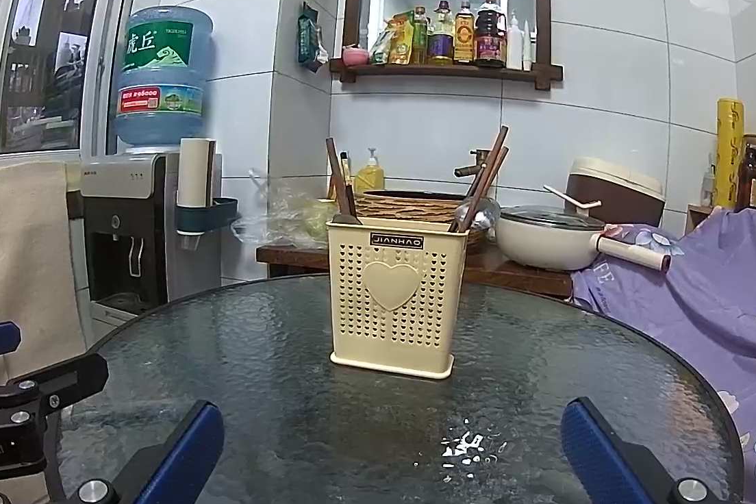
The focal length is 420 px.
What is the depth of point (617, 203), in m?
1.02
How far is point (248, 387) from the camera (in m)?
0.40
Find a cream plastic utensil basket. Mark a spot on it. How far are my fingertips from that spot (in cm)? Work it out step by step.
Where the fingertips would meet: at (394, 395), depth: about 12.9 cm
Cream plastic utensil basket: at (397, 274), depth: about 42.0 cm
Ahead = object depth - fingertip depth = 42.0 - 12.9 = 29.1 cm
Right of the fingertips: about 0.6 cm
Down from the fingertips: about -4.1 cm
Distance = sqrt(ahead^2 + right^2 + down^2) = sqrt(29.1^2 + 0.6^2 + (-4.1)^2) = 29.4 cm
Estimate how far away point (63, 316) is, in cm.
93.6
